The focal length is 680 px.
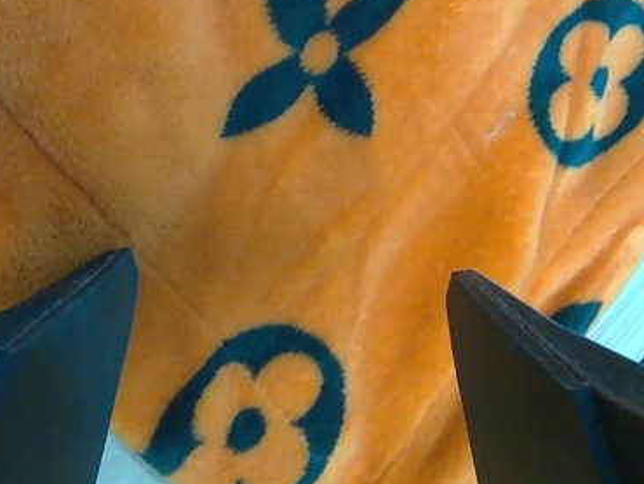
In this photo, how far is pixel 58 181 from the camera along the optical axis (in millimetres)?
143

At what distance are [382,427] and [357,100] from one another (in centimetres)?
10.4

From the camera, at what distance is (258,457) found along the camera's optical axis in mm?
200

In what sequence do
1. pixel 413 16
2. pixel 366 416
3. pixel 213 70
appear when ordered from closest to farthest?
pixel 213 70
pixel 413 16
pixel 366 416

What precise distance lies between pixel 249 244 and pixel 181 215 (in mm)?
20

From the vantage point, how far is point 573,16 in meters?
0.196

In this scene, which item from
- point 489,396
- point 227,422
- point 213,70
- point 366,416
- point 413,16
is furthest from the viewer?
point 366,416

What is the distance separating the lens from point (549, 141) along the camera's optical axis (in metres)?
0.207

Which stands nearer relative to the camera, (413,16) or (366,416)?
(413,16)

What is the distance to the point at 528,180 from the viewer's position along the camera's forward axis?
0.669 feet

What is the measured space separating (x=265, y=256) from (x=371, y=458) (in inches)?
3.17

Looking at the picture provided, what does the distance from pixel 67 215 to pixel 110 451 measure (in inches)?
2.85

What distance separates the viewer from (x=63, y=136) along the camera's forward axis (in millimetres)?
139

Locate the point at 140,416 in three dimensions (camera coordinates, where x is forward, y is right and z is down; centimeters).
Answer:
(17.1, -4.6, 4.4)

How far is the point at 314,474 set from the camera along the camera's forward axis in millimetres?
212

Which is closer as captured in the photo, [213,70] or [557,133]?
[213,70]

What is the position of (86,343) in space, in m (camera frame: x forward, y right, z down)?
(0.117, -0.041, 0.017)

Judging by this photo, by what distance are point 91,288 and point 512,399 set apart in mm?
73

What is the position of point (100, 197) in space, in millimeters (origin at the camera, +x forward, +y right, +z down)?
(146, -49, -10)

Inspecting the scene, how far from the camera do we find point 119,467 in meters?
0.186

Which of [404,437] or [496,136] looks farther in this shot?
[404,437]

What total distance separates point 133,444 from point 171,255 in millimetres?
52

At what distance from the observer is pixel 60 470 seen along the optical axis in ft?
0.349
